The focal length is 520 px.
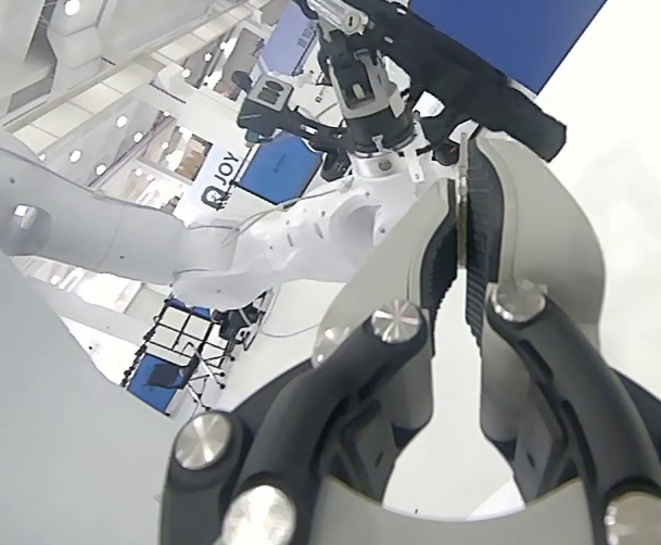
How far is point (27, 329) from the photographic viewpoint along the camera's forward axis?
1.468ft

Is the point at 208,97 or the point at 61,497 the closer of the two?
the point at 61,497

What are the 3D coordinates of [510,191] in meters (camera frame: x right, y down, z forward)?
(0.036, -0.016, 0.099)

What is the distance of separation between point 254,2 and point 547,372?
6.610 metres

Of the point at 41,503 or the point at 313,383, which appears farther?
the point at 41,503

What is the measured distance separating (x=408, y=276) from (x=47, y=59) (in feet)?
21.495

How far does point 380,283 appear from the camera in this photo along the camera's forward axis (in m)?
0.099

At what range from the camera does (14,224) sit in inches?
22.29

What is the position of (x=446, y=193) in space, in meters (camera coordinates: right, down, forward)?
(0.026, -0.017, 0.113)

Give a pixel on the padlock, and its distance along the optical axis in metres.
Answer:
(328, 2), 0.375 metres

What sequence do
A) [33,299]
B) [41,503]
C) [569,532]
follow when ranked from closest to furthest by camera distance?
[569,532] < [41,503] < [33,299]

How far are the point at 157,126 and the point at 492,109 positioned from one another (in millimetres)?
6241

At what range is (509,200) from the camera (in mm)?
98

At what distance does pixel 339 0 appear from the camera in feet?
1.244

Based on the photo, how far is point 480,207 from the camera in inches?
4.24

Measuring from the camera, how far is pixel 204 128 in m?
5.983

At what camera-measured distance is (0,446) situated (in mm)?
399

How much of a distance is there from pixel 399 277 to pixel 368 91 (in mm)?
357

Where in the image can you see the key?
(460, 192)
